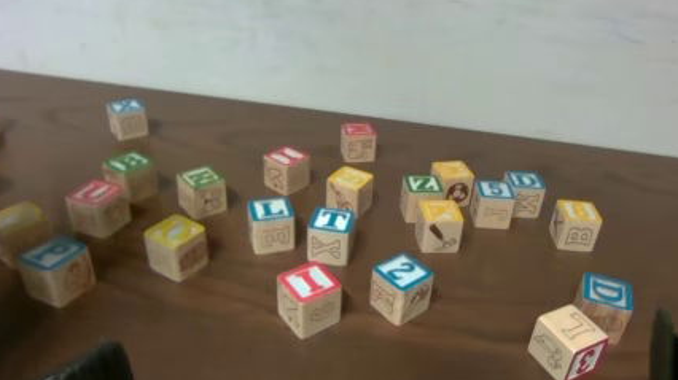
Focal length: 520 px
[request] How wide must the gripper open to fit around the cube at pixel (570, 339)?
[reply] Something like 1.7 inches.
